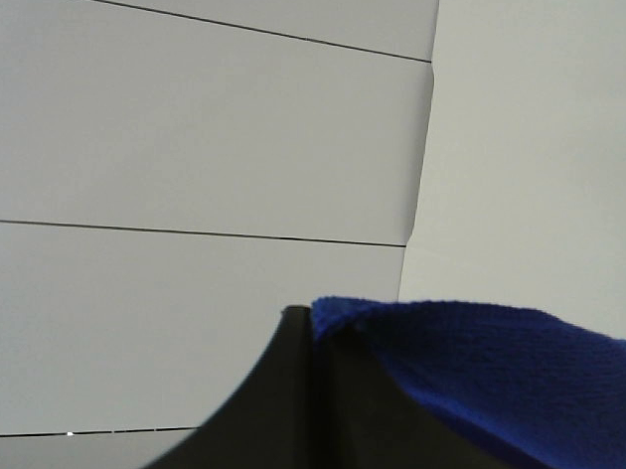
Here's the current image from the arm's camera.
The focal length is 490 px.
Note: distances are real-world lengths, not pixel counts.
The estimated distance from point (388, 449) to point (398, 419) is 0.009 m.
Measured point to point, point (447, 239) and point (138, 203) are 0.588 m apart.
Measured from the camera, point (447, 239) is 0.941 m away.
Point (346, 246) and point (388, 449) differ in depth, and the closer of them is point (388, 449).
The camera sees point (138, 203) at a depth of 0.917 m.
